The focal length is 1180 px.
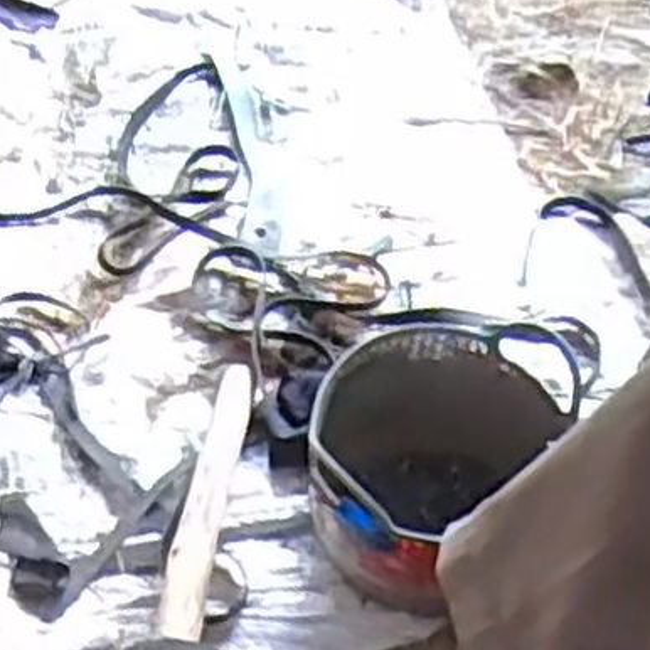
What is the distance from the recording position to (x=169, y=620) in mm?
645

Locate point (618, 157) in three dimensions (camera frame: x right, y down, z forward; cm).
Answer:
(26.8, -15.5, 111.2)

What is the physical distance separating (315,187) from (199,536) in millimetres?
376

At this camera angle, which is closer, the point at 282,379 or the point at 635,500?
the point at 635,500

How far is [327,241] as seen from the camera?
0.933m

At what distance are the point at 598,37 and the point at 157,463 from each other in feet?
2.418

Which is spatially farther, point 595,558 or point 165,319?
point 165,319

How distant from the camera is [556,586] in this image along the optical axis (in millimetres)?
483

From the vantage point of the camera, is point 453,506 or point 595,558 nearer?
point 595,558

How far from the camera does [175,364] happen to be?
0.853 meters

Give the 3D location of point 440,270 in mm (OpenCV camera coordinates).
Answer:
(86, -42, 908)

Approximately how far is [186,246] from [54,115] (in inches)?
8.36

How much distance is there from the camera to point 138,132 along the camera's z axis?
1.022 metres

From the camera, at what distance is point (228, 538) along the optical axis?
74.8cm

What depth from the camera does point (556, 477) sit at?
48.4 cm

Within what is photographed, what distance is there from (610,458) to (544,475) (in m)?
0.039

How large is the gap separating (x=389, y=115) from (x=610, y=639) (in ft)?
2.220

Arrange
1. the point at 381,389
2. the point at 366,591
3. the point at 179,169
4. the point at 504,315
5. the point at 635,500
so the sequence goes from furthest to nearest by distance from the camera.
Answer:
the point at 179,169 > the point at 504,315 > the point at 381,389 > the point at 366,591 > the point at 635,500

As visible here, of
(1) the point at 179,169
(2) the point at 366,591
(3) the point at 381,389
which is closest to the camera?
(2) the point at 366,591

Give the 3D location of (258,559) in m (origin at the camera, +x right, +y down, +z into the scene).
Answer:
(-0.042, 0.145, 0.741)

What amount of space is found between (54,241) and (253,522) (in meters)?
0.313

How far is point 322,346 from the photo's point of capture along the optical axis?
0.856m

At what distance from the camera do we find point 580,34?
1265 millimetres
